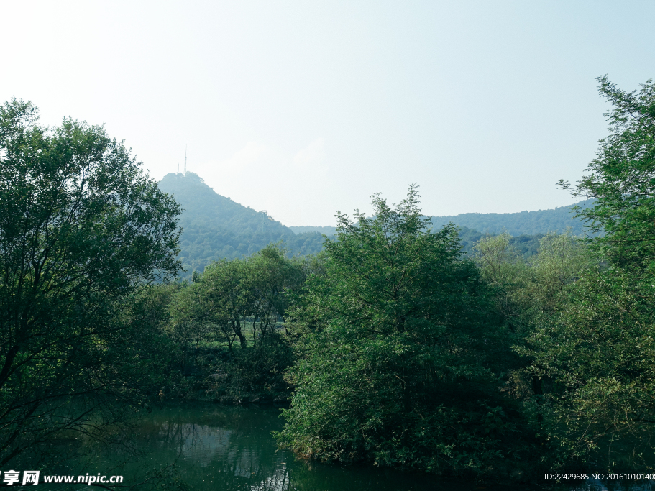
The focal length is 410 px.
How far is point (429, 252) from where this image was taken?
22.5 meters

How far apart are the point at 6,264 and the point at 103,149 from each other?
4987 millimetres

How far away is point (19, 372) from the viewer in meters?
13.2

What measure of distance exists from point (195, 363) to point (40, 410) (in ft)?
109

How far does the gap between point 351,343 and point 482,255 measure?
4623 cm

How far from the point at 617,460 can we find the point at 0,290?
27710 mm

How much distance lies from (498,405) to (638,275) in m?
9.52

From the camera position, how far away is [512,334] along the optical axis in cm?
2450

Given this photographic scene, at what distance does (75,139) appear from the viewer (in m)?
14.4

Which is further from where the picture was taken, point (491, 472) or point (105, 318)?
point (491, 472)

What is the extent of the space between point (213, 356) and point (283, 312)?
10964 mm

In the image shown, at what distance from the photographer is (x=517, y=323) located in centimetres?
2889

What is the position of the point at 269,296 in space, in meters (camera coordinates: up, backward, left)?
(-5.56, -44.64, 6.21)

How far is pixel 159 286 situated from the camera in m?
18.0

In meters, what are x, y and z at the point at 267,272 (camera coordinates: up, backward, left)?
(-3.05, -45.53, 6.57)

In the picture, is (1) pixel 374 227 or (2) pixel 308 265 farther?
(2) pixel 308 265

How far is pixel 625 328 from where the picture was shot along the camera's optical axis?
14.7 metres

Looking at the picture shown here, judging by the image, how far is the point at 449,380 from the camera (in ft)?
75.6

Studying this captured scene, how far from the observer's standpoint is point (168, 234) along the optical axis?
53.0 feet

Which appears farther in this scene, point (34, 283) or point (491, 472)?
point (491, 472)

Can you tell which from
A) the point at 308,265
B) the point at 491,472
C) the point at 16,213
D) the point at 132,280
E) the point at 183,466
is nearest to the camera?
the point at 16,213

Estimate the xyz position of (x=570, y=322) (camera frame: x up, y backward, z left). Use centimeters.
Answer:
(-312, -1626, -984)

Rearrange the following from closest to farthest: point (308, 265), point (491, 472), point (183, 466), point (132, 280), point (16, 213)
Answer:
point (16, 213), point (132, 280), point (491, 472), point (183, 466), point (308, 265)
